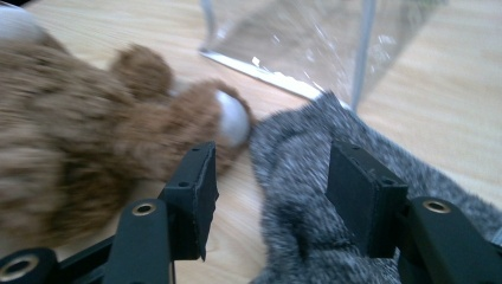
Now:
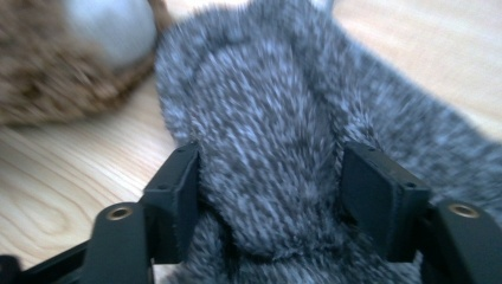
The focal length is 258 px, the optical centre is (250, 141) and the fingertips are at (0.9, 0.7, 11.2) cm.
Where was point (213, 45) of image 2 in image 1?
[285, 134]
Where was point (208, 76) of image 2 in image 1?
[281, 152]
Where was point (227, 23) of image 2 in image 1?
[293, 121]
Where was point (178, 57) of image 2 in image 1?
[263, 141]
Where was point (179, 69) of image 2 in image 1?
[264, 147]
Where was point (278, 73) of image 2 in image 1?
[324, 151]
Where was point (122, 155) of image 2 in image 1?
[231, 200]
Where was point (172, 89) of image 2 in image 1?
[260, 159]
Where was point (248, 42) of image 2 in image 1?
[305, 132]
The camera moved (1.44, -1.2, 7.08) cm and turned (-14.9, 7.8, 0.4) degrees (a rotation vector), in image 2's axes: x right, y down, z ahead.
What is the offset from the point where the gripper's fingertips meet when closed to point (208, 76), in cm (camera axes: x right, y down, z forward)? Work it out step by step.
Same point in image 1: (281, 152)
Lens distortion: small
Without the rotation = (281, 152) rotated by (14.9, -7.8, -0.4) degrees = (246, 84)
Parallax in x = 246 − 208 = 38 px
Pixels from centre = 246 − 250 = -4 px
Depth = (focal length × move right − pixels from centre × move ahead) / parallax = (258 × 1.44 − (-4) × 7.08) / 38 = (371.52 − (-28.32)) / 38 = 399.84 / 38 = 10.5 cm
Right of the camera = (x − centre x) × depth / focal length = (208 − 250) × 10.5 / 258 = -1.7 cm
Down from the camera = (y − centre y) × depth / focal length = (76 − 141) × 10.5 / 258 = -2.6 cm
Offset = (right, down, depth) − fingertips = (-1.7, -2.6, 10.5) − (0.9, 0.7, 11.2) = (-2.6, -3.3, -0.7) cm
Between the fingers? no
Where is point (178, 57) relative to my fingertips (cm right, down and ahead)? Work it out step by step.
Same point in image 1: (263, 141)
Lens distortion: small
Without the rotation = (263, 141) rotated by (14.9, -7.8, -0.4) degrees = (227, 72)
Parallax in x = 227 − 178 = 49 px
Pixels from centre = 227 − 250 = -23 px
Depth = (focal length × move right − pixels from centre × move ahead) / parallax = (258 × 1.44 − (-23) × 7.08) / 49 = (371.52 − (-162.84)) / 49 = 534.36 / 49 = 10.9 cm
Right of the camera = (x − centre x) × depth / focal length = (178 − 250) × 10.9 / 258 = -3.0 cm
Down from the camera = (y − centre y) × depth / focal length = (57 − 141) × 10.9 / 258 = -3.5 cm
Offset = (right, down, depth) − fingertips = (-3.0, -3.5, 10.9) − (0.9, 0.7, 11.2) = (-3.9, -4.2, -0.3) cm
Between the fingers? no
